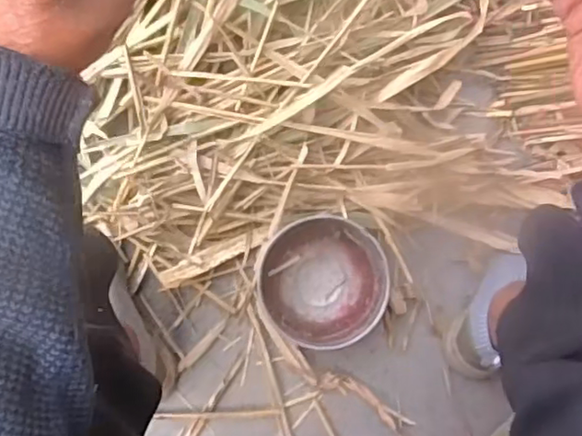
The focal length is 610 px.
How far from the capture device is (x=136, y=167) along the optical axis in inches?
29.13

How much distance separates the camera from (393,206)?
805mm

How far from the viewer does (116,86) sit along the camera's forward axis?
0.75m

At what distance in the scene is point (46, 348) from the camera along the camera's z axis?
281 millimetres

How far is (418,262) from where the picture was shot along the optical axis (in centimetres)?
84.6

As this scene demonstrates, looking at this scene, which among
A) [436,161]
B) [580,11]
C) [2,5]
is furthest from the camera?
[436,161]

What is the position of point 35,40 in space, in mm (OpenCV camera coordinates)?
(-109, -76, 262)

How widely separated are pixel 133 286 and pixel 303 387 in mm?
263

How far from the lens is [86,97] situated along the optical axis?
0.28m

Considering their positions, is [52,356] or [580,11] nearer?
[52,356]

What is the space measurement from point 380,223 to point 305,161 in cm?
13.2

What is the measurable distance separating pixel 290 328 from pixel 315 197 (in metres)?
0.17

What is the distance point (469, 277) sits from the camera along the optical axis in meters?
0.82

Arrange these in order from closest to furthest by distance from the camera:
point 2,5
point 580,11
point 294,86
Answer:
point 2,5
point 580,11
point 294,86

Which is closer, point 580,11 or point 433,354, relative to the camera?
point 580,11

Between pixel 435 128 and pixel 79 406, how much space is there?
2.052 ft

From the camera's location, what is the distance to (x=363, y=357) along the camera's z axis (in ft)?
2.68

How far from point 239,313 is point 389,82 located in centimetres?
35.3

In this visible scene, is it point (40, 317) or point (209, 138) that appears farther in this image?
point (209, 138)

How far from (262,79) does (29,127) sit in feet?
1.54

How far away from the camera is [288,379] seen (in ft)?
2.69

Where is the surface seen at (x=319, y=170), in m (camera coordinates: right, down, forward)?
(0.035, -0.059, 0.762)

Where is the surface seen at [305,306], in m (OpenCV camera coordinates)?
(0.019, 0.117, 0.806)
